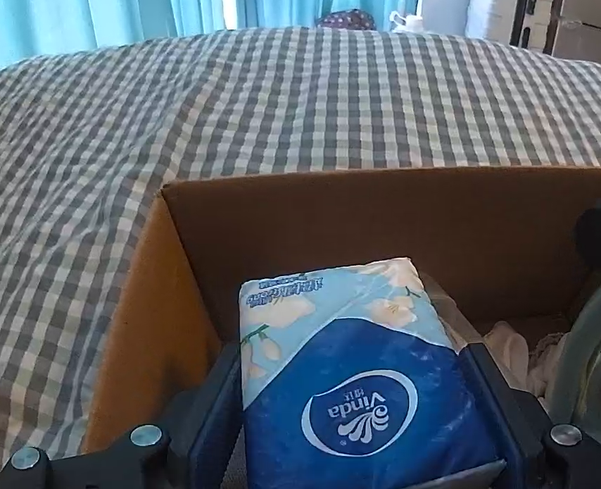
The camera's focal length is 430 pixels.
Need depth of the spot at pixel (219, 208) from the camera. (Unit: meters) 0.169 m
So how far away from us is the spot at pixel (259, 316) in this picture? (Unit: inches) 4.5 in
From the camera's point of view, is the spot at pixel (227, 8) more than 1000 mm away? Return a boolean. True
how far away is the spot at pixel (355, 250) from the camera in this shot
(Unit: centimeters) 18.1 cm
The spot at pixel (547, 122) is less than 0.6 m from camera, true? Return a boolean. True
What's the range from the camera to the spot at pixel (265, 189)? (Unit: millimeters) 163 mm
